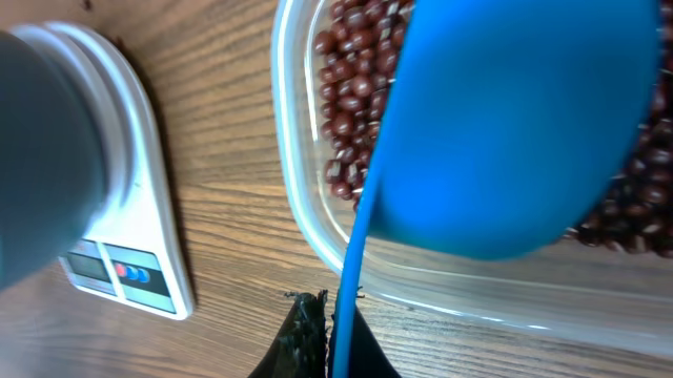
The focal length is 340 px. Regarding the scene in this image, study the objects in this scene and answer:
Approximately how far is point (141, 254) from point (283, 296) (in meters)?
0.114

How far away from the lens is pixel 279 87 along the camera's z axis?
10.7 centimetres

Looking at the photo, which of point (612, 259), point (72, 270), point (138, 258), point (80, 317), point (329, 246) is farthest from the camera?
point (80, 317)

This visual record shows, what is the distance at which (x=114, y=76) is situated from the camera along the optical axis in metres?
0.215

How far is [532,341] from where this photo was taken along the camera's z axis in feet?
0.536

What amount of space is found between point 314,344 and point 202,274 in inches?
8.62

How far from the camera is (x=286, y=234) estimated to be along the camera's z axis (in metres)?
0.214

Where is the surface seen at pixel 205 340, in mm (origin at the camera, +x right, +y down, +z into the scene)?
(-105, 126, 277)

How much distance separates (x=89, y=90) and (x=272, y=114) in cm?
11.2

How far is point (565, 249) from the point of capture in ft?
0.485

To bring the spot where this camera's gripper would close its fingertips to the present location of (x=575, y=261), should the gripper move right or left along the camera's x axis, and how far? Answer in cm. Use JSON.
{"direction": "right", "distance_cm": 10.6}

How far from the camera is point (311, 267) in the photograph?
211 millimetres

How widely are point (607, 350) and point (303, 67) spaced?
0.176m

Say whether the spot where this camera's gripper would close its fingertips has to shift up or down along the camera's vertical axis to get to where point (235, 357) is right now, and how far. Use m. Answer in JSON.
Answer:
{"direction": "down", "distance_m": 0.099}

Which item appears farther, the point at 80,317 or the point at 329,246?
the point at 80,317

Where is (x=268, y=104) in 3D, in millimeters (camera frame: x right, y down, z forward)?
(-38, -48, 197)

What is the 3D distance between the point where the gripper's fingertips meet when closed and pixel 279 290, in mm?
142

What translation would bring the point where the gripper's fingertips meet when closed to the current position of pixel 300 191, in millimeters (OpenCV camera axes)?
(-11, -33, 19)

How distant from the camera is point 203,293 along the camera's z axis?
26.4 cm

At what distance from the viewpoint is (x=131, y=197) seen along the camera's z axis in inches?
9.31

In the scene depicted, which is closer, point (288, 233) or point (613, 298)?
point (613, 298)

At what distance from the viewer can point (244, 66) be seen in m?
0.198

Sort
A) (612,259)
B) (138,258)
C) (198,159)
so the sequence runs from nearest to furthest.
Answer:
(612,259), (198,159), (138,258)

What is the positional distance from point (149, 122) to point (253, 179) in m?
0.082

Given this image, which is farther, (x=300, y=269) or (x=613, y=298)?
(x=300, y=269)

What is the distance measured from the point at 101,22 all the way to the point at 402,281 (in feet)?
0.891

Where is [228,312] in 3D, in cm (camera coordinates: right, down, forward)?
(-7.9, 9.4, 25.6)
